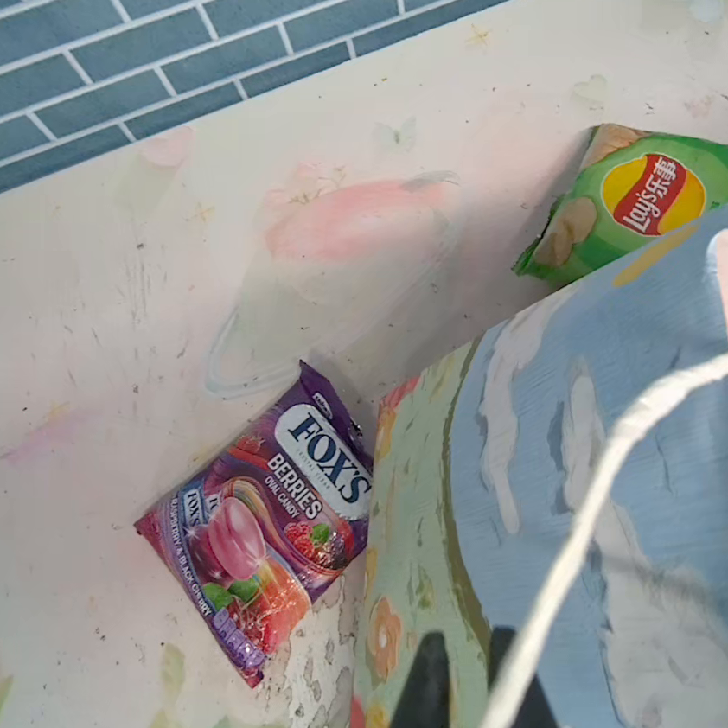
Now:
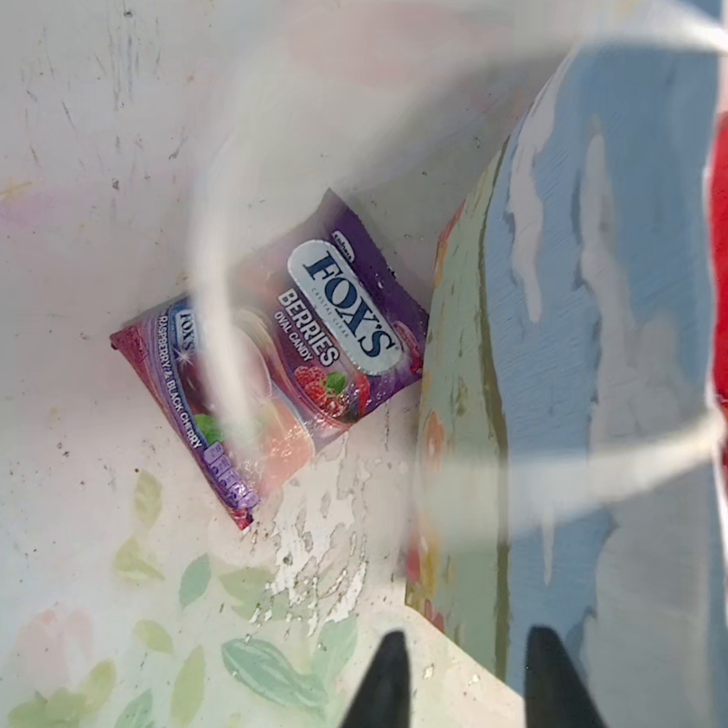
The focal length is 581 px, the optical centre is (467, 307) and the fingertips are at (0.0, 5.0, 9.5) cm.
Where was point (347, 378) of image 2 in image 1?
[330, 527]
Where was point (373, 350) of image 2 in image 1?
[353, 496]
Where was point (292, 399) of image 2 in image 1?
[284, 555]
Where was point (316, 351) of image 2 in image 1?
[301, 507]
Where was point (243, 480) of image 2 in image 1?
[248, 639]
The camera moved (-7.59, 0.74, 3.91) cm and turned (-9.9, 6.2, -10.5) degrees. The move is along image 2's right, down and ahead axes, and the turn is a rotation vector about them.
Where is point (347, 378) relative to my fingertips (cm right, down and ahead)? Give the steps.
Match in image 1: (330, 527)
Lens distortion: small
Corrected for the turn = (330, 527) rotated by (9.9, -6.2, 10.5) degrees = (241, 391)
Shift in x = 241 − 347 = -106 px
Pixels from centre = 241 − 467 = -226 px
Depth = (focal length × move right − pixels from centre × move ahead) ÷ shift = (581 × (-7.59) − (-226) × 3.91) ÷ (-106) = (-4409.79 − (-883.66)) ÷ (-106) = -3526.13 ÷ (-106) = 33.3 cm
Right of the camera ≈ -6.9 cm
Down from the camera ≈ 3.7 cm
Offset = (right, down, depth) − fingertips = (-6.9, 3.7, 33.3) − (0.0, 5.0, 9.5) = (-6.9, -1.3, 23.8) cm
Would the fingertips close on that exact spot? no
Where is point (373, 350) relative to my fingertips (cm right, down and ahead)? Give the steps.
Match in image 1: (353, 496)
Lens distortion: small
Corrected for the turn = (353, 496) rotated by (9.9, -6.2, 10.5) degrees = (268, 365)
Shift in x = 268 − 373 = -105 px
Pixels from centre = 268 − 467 = -199 px
Depth = (focal length × move right − pixels from centre × move ahead) ÷ shift = (581 × (-7.59) − (-199) × 3.91) ÷ (-105) = (-4409.79 − (-778.09)) ÷ (-105) = -3631.7 ÷ (-105) = 34.6 cm
Right of the camera ≈ -5.6 cm
Down from the camera ≈ 2.4 cm
Offset = (right, down, depth) − fingertips = (-5.6, 2.4, 34.6) − (0.0, 5.0, 9.5) = (-5.6, -2.6, 25.1) cm
Would the fingertips close on that exact spot? no
